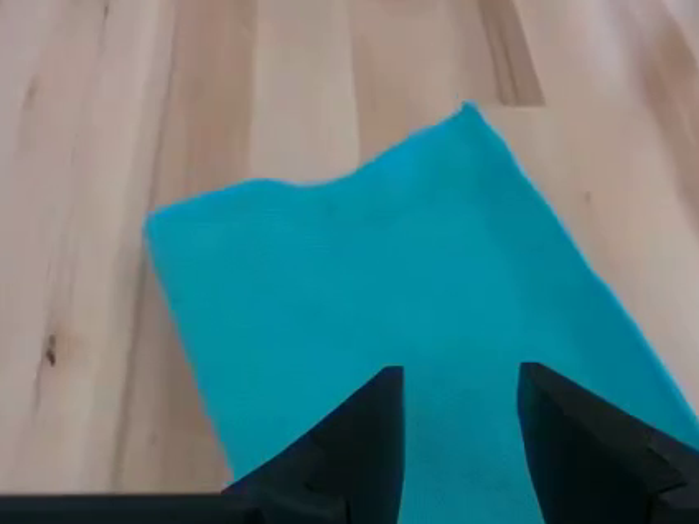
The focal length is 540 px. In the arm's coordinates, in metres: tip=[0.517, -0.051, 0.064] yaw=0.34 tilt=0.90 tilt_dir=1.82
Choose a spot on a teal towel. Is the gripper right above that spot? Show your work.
Teal towel: at (408, 264)
Going straight down, the gripper lands at: (421, 462)
Gap right in the image ≈ -0.004 m
Gap up in the image ≈ 0.069 m
Image right, in the arm's axes = (cos(yaw), sin(yaw)) = (cos(0.34), sin(0.34)) = (0.943, 0.333)
Image up, in the arm's axes = (-sin(yaw), cos(yaw)) = (-0.333, 0.943)
Move = gap right * image right + gap up * image up = -0.004 * (0.943, 0.333) + 0.069 * (-0.333, 0.943) = (-0.027, 0.064) m
Goal = tip + move = (0.517, -0.051) + (-0.027, 0.064) = (0.490, 0.013) m
Length of the move = sqrt((-0.027)^2 + 0.064^2) = 0.069 m
Lined up (within 0.02 m)? 0.069 >= 0.02, so no
